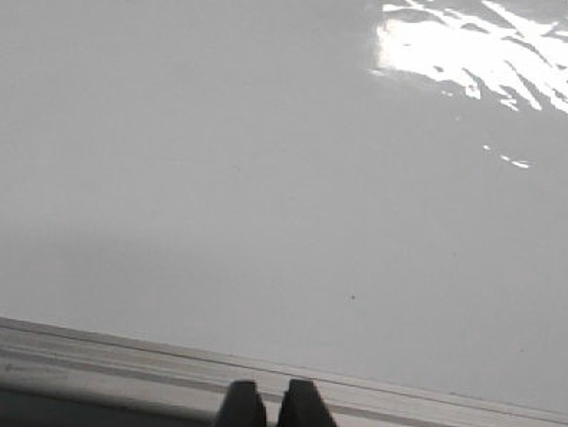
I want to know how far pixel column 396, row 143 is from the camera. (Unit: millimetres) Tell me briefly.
Maybe 219 mm.
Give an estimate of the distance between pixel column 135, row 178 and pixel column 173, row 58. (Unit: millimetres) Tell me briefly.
About 40 mm.
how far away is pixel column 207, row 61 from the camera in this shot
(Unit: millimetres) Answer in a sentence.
I'd estimate 221 mm.
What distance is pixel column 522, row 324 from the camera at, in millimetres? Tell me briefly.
About 210 mm.
